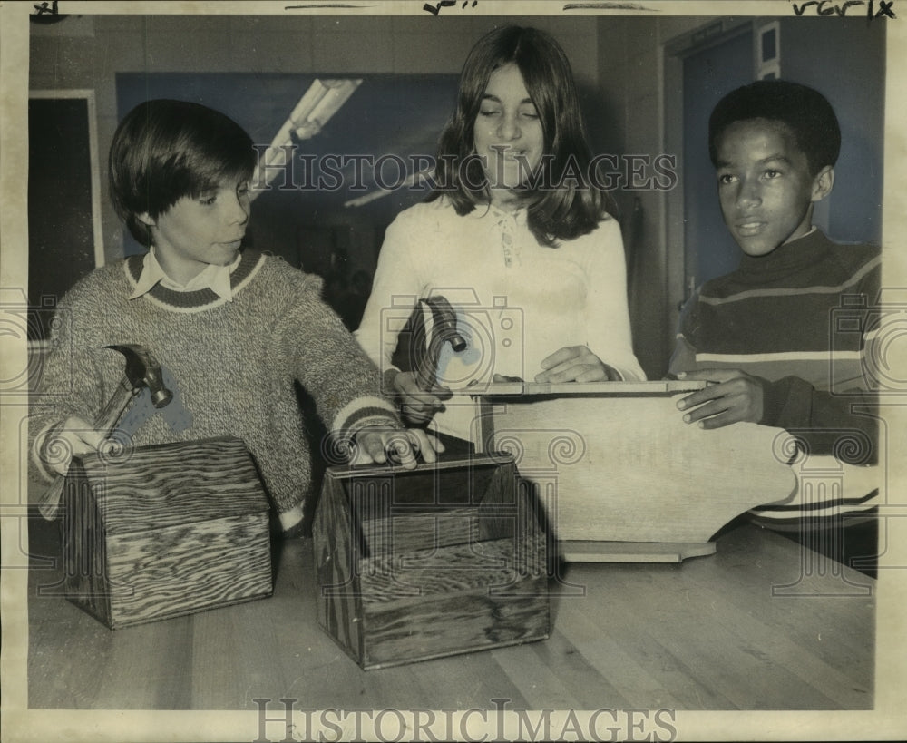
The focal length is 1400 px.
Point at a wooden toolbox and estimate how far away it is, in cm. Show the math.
Location: (429, 560)
Edges: (316, 563), (545, 556)
Apparent span = √((545 - 316)² + (563 - 556)²) = 229 px
Physical span ≈ 27.3 cm
Distance from the camera = focal length · physical span / apparent span = 1400 · 27.3 / 229 = 166.9 cm
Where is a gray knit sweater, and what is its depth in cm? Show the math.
Location: (214, 365)
Edges: (53, 340), (391, 405)
Apparent span = √((391 - 53)² + (405 - 340)²) = 344 px
Physical span ≈ 47.4 cm
Distance from the camera = focal length · physical span / apparent span = 1400 · 47.4 / 344 = 192.9 cm
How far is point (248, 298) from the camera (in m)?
1.937
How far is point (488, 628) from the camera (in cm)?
166.4
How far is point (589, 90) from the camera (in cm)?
195.2
